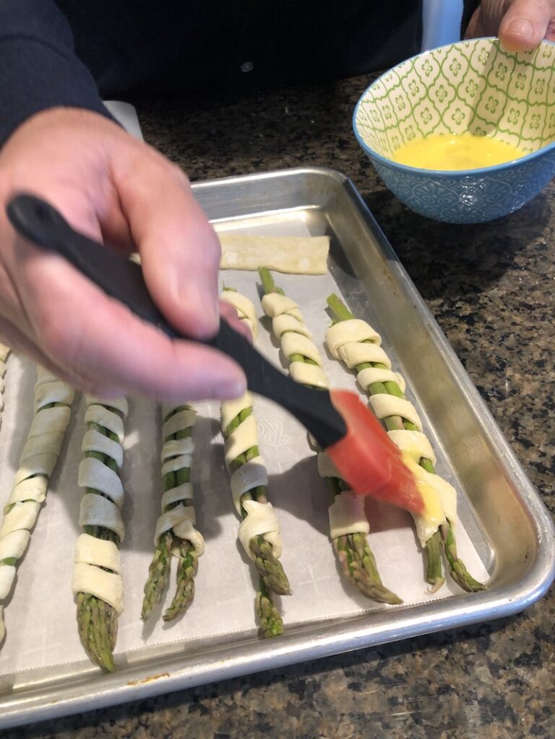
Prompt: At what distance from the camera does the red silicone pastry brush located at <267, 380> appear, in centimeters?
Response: 32.7

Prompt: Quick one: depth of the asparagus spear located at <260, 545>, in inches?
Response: 15.1

